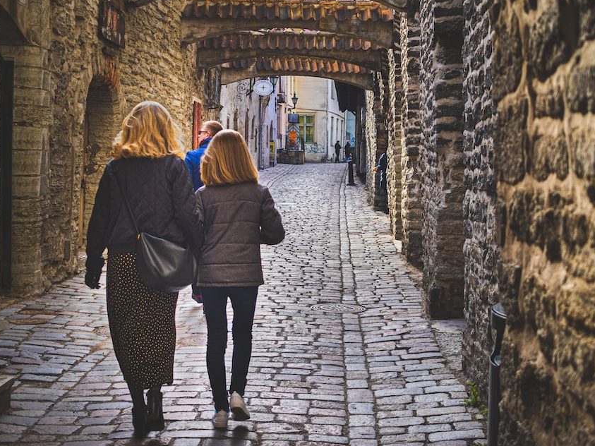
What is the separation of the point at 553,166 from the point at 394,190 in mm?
10956

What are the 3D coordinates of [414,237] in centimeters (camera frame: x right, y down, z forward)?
(145, 18, 1031)

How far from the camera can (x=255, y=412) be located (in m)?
4.64

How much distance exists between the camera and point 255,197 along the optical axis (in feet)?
14.4

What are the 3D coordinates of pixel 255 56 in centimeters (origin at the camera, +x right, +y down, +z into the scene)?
(-92, -368, 1836)

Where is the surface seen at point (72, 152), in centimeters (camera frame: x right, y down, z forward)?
(-251, -79, 928)

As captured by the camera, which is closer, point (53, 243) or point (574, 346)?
point (574, 346)

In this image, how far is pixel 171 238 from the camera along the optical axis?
4183 millimetres

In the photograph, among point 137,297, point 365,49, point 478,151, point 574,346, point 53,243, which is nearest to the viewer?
point 574,346

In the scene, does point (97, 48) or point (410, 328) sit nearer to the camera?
point (410, 328)

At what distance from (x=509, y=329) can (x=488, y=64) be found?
2.41m

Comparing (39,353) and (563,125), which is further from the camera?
(39,353)

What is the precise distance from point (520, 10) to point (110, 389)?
3.56 meters

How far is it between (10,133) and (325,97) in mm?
47974

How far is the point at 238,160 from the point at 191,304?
12.2 feet

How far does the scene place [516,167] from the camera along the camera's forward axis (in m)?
2.54

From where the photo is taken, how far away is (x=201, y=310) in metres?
7.58

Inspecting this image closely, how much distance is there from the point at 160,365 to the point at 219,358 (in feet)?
1.05

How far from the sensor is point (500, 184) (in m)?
2.77

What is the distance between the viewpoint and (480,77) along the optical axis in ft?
16.3

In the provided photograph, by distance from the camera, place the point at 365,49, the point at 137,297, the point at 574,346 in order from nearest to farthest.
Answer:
1. the point at 574,346
2. the point at 137,297
3. the point at 365,49

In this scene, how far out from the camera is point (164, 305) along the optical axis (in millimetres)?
4211

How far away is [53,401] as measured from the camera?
4792mm
